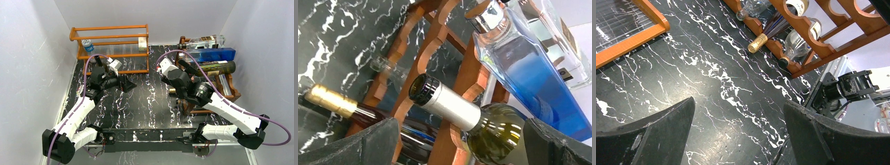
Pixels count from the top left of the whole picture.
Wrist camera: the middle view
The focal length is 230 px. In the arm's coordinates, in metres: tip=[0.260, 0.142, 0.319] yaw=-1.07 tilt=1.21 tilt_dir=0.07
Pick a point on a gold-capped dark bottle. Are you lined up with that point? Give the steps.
Gold-capped dark bottle: pixel (332, 101)
Spot straight below the gripper: (316, 126)
Gap right in the picture ≈ 0.004 m
Gap up in the picture ≈ 0.037 m
Picture right, in the arm's axes = (cos(yaw), sin(yaw)) = (cos(-1.07), sin(-1.07)) = (0.480, -0.877)
Picture up, in the arm's axes = (-sin(yaw), cos(yaw)) = (0.877, 0.480)
Move = gap right × picture right + gap up × picture up = 0.004 × (0.480, -0.877) + 0.037 × (0.877, 0.480) = (0.034, 0.014) m
Target = tip + move = (0.260, 0.142) + (0.034, 0.014) = (0.294, 0.156) m
Length of the move = √(0.034² + 0.014²) = 0.037 m
Lined up (within 0.02 m)? 0.037 ≥ 0.02, so no
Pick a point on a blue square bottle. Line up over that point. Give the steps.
Blue square bottle: pixel (534, 77)
Spot straight below the gripper: (316, 126)
Gap right in the picture ≈ 0.143 m
Gap up in the picture ≈ 0.056 m
Picture right, in the arm's axes = (cos(yaw), sin(yaw)) = (cos(-1.07), sin(-1.07)) = (0.480, -0.877)
Picture up, in the arm's axes = (-sin(yaw), cos(yaw)) = (0.877, 0.480)
Move = gap right × picture right + gap up × picture up = 0.143 × (0.480, -0.877) + 0.056 × (0.877, 0.480) = (0.118, -0.099) m
Target = tip + move = (0.260, 0.142) + (0.118, -0.099) = (0.378, 0.043) m
Length of the move = √(0.118² + (-0.099)²) = 0.154 m
Lined up to begin with (within 0.02 m)? 0.154 ≥ 0.02, so no
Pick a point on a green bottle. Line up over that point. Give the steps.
Green bottle: pixel (489, 130)
Spot straight below the gripper: (316, 126)
Gap right in the picture ≈ 0.082 m
Gap up in the picture ≈ -0.005 m
Picture right, in the arm's axes = (cos(yaw), sin(yaw)) = (cos(-1.07), sin(-1.07)) = (0.480, -0.877)
Picture up, in the arm's axes = (-sin(yaw), cos(yaw)) = (0.877, 0.480)
Move = gap right × picture right + gap up × picture up = 0.082 × (0.480, -0.877) + (-0.005) × (0.877, 0.480) = (0.035, -0.074) m
Target = tip + move = (0.260, 0.142) + (0.035, -0.074) = (0.295, 0.068) m
Length of the move = √(0.035² + (-0.074)²) = 0.082 m
Lined up to begin with (within 0.02 m)? 0.082 ≥ 0.02, so no
